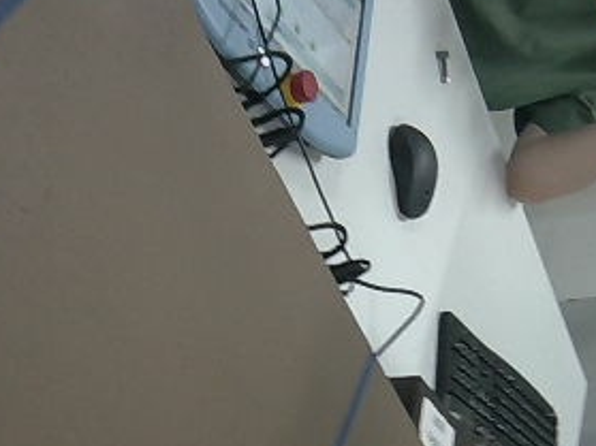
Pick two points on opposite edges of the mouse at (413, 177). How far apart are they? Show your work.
Physical size ~ 9.5 cm
Edge pixels: (413, 126), (413, 218)
Size in the image = 218 - 126 = 92 px
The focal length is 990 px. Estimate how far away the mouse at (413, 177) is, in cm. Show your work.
Depth = focal length * physical size / size in the image = 990 * 9.5 / 92 = 102.2 cm
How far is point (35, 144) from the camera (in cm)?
50.1
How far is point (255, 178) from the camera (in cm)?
65.8
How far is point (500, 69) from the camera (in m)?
1.324
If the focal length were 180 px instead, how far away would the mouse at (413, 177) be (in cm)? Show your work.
Depth = focal length * physical size / size in the image = 180 * 9.5 / 92 = 18.6 cm
